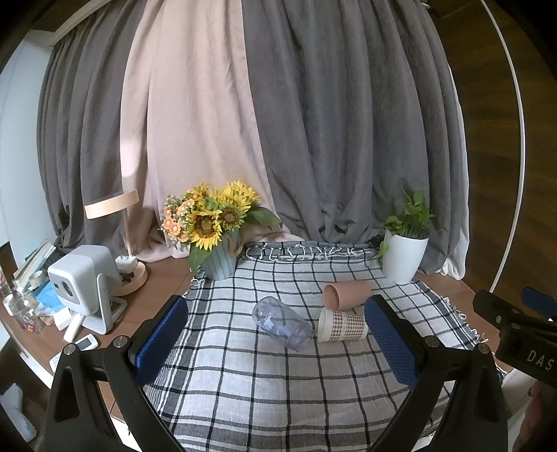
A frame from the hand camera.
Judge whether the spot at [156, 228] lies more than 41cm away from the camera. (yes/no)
yes
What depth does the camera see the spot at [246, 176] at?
63.7cm or so.
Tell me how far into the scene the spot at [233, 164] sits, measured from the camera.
Around 62.3cm.
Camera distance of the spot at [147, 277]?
The camera is 60.2cm from the spot at [147, 277].
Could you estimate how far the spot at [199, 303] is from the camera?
50.8cm from the camera.
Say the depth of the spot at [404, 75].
Its depth is about 42.7cm.
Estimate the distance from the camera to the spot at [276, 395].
The camera is 28.6cm from the spot at [276, 395].
